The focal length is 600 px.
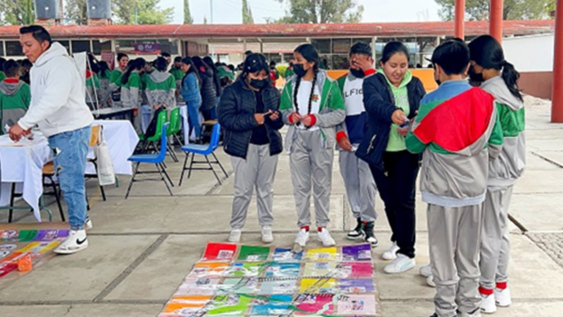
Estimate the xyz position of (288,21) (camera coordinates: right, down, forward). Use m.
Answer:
(0.63, -11.77, 51.59)

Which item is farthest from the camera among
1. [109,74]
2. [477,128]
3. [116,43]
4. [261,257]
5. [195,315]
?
[116,43]

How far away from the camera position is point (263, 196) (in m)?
5.01

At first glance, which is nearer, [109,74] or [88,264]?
[88,264]

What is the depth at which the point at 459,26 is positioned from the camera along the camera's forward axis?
17297 mm

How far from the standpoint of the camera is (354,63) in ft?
15.4

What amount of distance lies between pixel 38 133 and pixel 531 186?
5489mm

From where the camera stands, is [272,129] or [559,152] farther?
[559,152]

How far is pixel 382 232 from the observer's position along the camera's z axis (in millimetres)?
5230

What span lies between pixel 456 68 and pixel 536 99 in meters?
16.2

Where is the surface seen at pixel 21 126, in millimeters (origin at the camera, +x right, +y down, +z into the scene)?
(-2002, -245, 4605)

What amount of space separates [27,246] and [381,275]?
302 centimetres

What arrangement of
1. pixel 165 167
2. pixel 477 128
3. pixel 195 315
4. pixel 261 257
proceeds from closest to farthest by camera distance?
1. pixel 477 128
2. pixel 195 315
3. pixel 261 257
4. pixel 165 167

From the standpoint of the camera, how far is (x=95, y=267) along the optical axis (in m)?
4.58

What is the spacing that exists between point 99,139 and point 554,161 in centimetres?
612

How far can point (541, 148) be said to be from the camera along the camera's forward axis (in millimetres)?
9617

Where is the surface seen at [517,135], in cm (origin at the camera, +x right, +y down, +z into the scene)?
(134, -13, 339)

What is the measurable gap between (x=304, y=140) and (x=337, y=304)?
4.83 ft

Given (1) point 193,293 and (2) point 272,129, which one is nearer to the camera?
(1) point 193,293

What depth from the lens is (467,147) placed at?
306cm

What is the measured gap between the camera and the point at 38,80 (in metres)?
4.77

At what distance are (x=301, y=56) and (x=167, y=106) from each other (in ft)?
20.2

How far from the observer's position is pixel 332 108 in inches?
184
